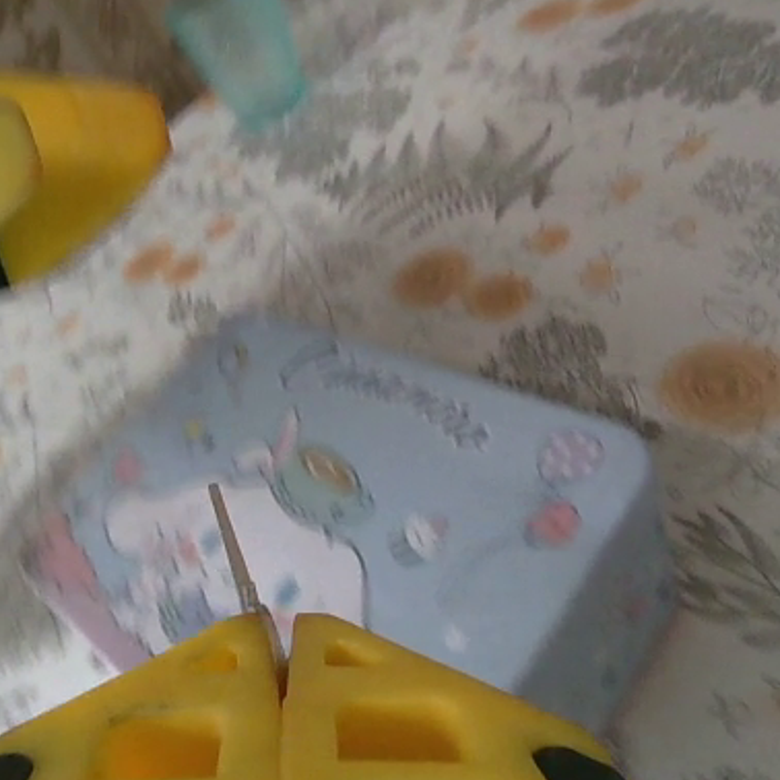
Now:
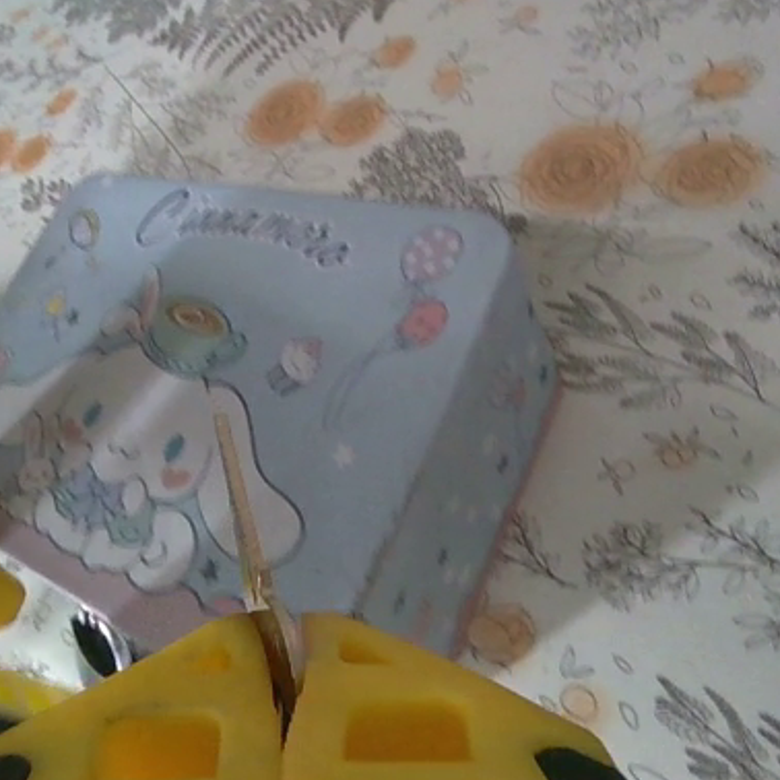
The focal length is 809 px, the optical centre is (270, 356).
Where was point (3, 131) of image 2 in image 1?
[162, 243]
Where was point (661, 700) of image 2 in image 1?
out of view
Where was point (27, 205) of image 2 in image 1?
[173, 316]
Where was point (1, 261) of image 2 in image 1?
[137, 361]
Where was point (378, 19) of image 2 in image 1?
[536, 206]
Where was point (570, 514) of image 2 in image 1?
[674, 746]
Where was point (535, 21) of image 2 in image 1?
[693, 235]
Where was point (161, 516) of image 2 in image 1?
hidden
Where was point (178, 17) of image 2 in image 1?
[343, 170]
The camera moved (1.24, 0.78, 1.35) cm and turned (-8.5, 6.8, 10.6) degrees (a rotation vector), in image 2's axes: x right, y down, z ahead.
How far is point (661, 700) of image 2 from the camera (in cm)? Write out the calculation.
Same point in image 1: out of view, so can't triangulate
Depth ≈ 19.7 cm
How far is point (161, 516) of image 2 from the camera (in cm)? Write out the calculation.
Same point in image 1: hidden, so can't triangulate
Depth ≈ 20.4 cm
